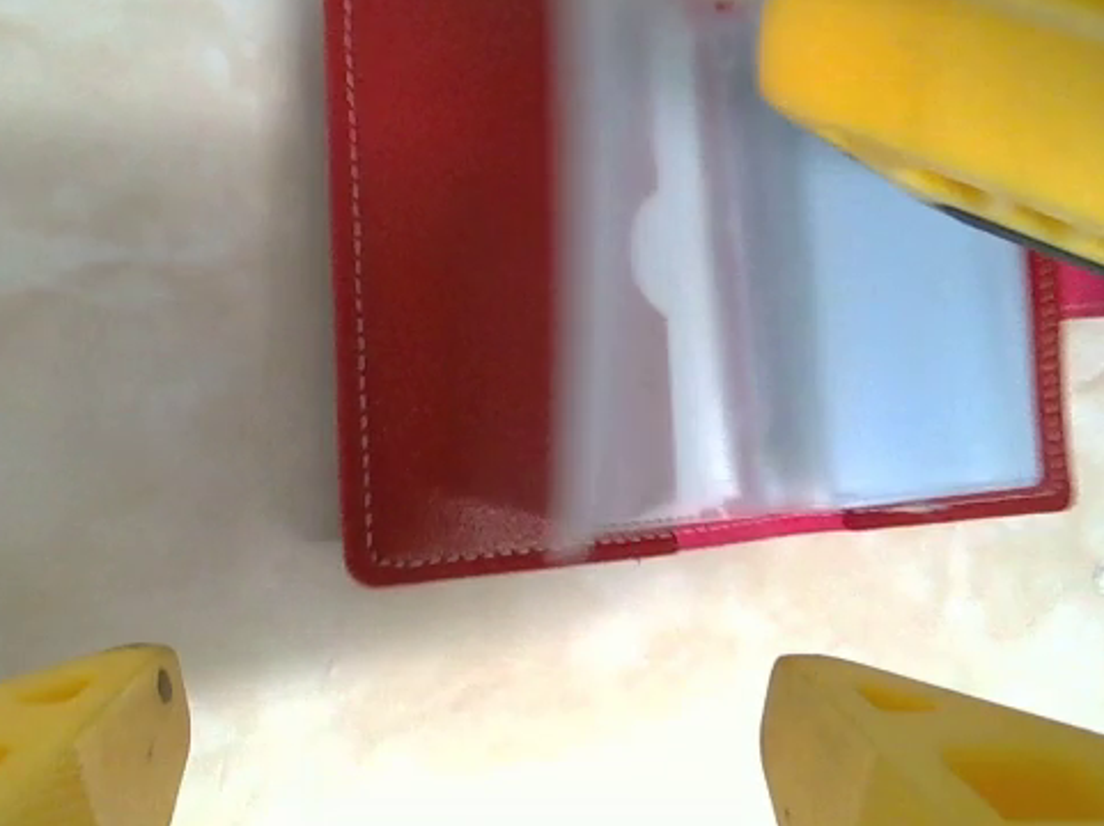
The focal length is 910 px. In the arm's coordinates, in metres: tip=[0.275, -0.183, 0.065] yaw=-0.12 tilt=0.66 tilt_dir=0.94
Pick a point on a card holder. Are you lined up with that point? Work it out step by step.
Card holder: pixel (480, 359)
Going straight down, the gripper lands at: (354, 612)
Offset right in the image ~ 0.020 m
Offset up in the image ~ 0.042 m
Image right, in the arm's axes = (cos(yaw), sin(yaw)) = (cos(-0.12), sin(-0.12)) = (0.993, -0.120)
Image up, in the arm's axes = (-sin(yaw), cos(yaw)) = (0.120, 0.993)
Move = offset right * image right + offset up * image up = 0.020 * (0.993, -0.120) + 0.042 * (0.120, 0.993) = (0.025, 0.039) m
Target = tip + move = (0.275, -0.183) + (0.025, 0.039) = (0.300, -0.144) m
Length of the move = sqrt(0.025**2 + 0.039**2) = 0.046 m
Lined up (within 0.02 m)? 0.046 >= 0.02, so no
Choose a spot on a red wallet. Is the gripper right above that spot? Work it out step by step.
Red wallet: pixel (441, 47)
Going straight down, the gripper lands at: (354, 612)
Offset right in the image ~ 0.013 m
Offset up in the image ~ 0.096 m
Image right, in the arm's axes = (cos(yaw), sin(yaw)) = (cos(-0.12), sin(-0.12)) = (0.993, -0.120)
Image up, in the arm's axes = (-sin(yaw), cos(yaw)) = (0.120, 0.993)
Move = offset right * image right + offset up * image up = 0.013 * (0.993, -0.120) + 0.096 * (0.120, 0.993) = (0.024, 0.094) m
Target = tip + move = (0.275, -0.183) + (0.024, 0.094) = (0.299, -0.089) m
Length of the move = sqrt(0.024**2 + 0.094**2) = 0.097 m
Lined up (within 0.02 m)? 0.097 >= 0.02, so no
